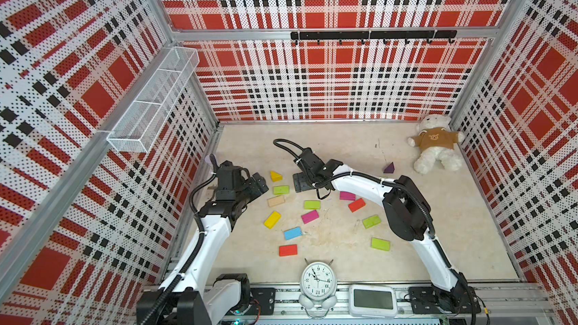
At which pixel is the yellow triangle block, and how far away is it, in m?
(275, 177), 1.024 m
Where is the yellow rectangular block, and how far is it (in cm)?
(275, 217), 91.6 cm
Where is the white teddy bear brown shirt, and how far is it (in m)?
(436, 141), 1.058 m
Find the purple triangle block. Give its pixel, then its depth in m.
(390, 169), 1.034 m
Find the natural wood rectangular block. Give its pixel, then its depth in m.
(277, 200), 0.966 m
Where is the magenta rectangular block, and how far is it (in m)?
(307, 218), 0.919 m
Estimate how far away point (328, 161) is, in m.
0.737
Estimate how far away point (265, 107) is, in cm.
123.6
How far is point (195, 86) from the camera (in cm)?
107.1
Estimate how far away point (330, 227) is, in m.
0.901
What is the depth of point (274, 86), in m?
1.134
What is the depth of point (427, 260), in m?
0.614
